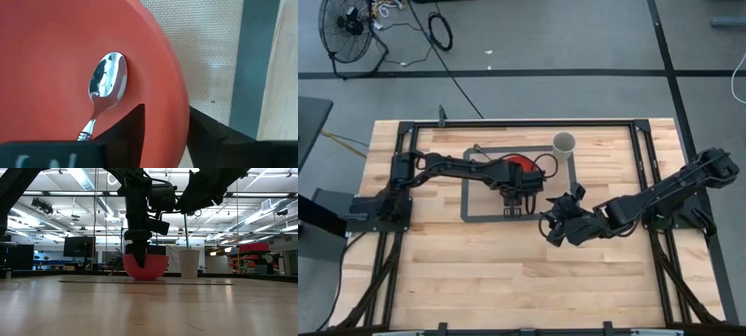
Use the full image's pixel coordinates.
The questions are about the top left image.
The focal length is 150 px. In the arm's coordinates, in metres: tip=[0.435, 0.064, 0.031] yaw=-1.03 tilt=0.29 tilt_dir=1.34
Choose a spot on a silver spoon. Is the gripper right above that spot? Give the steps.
Silver spoon: at (108, 80)
Where the gripper would land: (164, 111)
Gap right in the image ≈ -0.049 m
Gap up in the image ≈ 0.021 m
Image right, in the arm's axes = (cos(yaw), sin(yaw)) = (cos(-1.03), sin(-1.03)) = (0.515, -0.857)
Image up, in the arm's axes = (-sin(yaw), cos(yaw)) = (0.857, 0.515)
Move = gap right × image right + gap up × image up = -0.049 × (0.515, -0.857) + 0.021 × (0.857, 0.515) = (-0.007, 0.053) m
Goal = tip + move = (0.435, 0.064) + (-0.007, 0.053) = (0.428, 0.117) m
Distance to move = √((-0.007)² + 0.053²) = 0.053 m
Lined up (within 0.02 m)? 0.053 ≥ 0.02, so no
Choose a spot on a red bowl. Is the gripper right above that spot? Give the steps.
Red bowl: at (55, 55)
Where the gripper would land: (164, 111)
Gap right in the image ≈ -0.104 m
Gap up in the image ≈ 0.043 m
Image right, in the arm's axes = (cos(yaw), sin(yaw)) = (cos(-1.03), sin(-1.03)) = (0.515, -0.857)
Image up, in the arm's axes = (-sin(yaw), cos(yaw)) = (0.857, 0.515)
Move = gap right × image right + gap up × image up = -0.104 × (0.515, -0.857) + 0.043 × (0.857, 0.515) = (-0.017, 0.111) m
Goal = tip + move = (0.435, 0.064) + (-0.017, 0.111) = (0.418, 0.175) m
Distance to move = √((-0.017)² + 0.111²) = 0.112 m
Lined up (within 0.02 m)? 0.112 ≥ 0.02, so no
